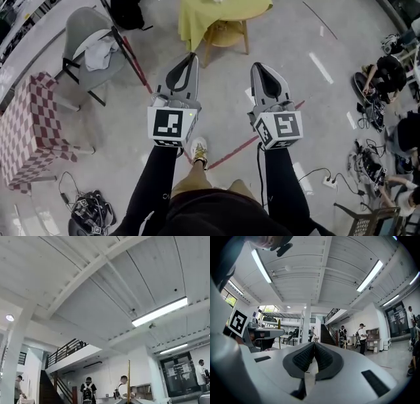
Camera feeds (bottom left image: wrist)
- Tell me how far into the scene the surface at (133, 318) sits, measured from the camera. Give it in metres. Digits only.
= 2.6
- The surface at (54, 400) is how far from the camera (metres)? Digits only.
= 3.4
- Relative to the camera, is the surface at (92, 278) nearer than the surface at (154, 336)?
= Yes.
- From where the camera is, is the surface at (183, 265) the more distant one compared to the surface at (66, 308)?
= No.
- Please estimate how far the surface at (66, 308) lies from the surface at (71, 316). Give it in metres. Digits only.
= 0.3
- Distance of the surface at (71, 316) from the lens (metres)? Digits only.
= 2.5
